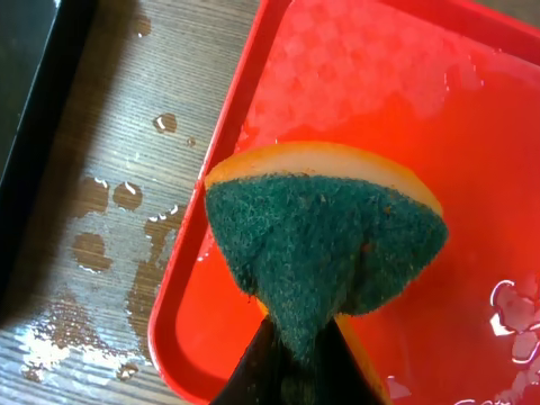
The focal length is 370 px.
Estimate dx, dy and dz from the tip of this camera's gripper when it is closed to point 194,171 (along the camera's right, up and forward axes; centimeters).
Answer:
(-5.7, 5.4, 15.1)

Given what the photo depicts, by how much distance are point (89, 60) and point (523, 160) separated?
0.980 ft

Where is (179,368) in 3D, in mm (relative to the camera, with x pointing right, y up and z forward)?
(-58, -107, 239)

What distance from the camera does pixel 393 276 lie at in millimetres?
86

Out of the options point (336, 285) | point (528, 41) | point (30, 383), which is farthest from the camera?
point (30, 383)

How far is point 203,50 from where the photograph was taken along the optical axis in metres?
0.244

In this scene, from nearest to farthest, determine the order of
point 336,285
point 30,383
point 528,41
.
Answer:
point 336,285 < point 528,41 < point 30,383

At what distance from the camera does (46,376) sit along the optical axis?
0.824 feet

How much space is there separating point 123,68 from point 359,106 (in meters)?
0.156

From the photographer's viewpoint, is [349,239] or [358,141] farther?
[358,141]

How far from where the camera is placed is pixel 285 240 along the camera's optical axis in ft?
0.262

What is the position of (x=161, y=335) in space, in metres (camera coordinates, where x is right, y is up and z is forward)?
(-0.068, -0.084, 0.236)

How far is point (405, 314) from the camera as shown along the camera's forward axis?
0.796 ft

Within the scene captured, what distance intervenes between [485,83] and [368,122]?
8.6cm

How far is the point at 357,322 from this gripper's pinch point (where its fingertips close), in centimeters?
16.5

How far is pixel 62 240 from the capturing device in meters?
0.248

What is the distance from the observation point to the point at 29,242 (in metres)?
0.249

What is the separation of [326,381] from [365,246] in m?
0.033

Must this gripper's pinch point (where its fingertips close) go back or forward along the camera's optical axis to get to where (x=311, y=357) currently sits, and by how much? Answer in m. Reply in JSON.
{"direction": "back", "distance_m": 0.026}

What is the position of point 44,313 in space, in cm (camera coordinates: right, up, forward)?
(-14.7, -7.2, 25.0)

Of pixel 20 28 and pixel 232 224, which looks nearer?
pixel 232 224

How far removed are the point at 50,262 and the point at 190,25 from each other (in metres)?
0.180

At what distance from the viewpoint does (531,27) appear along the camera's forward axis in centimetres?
22.4

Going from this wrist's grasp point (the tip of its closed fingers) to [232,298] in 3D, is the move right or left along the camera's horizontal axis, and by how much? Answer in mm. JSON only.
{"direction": "left", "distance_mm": 32}

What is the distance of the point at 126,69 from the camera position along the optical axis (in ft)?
0.804

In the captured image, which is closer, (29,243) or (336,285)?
(336,285)

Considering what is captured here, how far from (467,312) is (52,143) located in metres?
0.299
